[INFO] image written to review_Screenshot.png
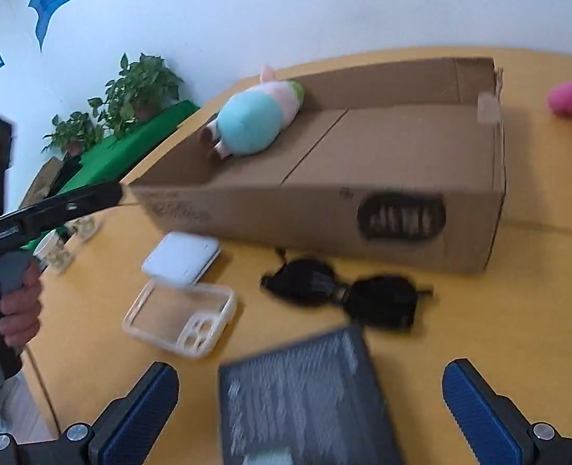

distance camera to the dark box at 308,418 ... 15.7 cm
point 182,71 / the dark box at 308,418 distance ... 152.3 cm
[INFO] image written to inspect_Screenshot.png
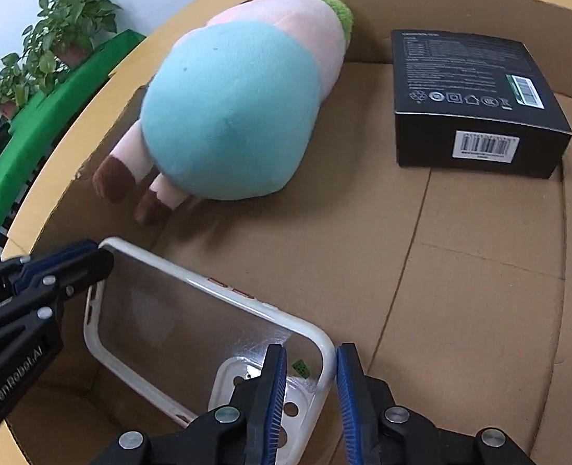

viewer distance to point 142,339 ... 16.2 cm
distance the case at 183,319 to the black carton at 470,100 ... 18.6 cm
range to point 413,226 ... 16.0 cm
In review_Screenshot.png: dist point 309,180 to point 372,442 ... 31.7 cm
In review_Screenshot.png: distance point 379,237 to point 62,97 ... 268.8 cm
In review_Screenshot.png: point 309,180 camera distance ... 40.2 cm
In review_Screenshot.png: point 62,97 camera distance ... 189.7 cm
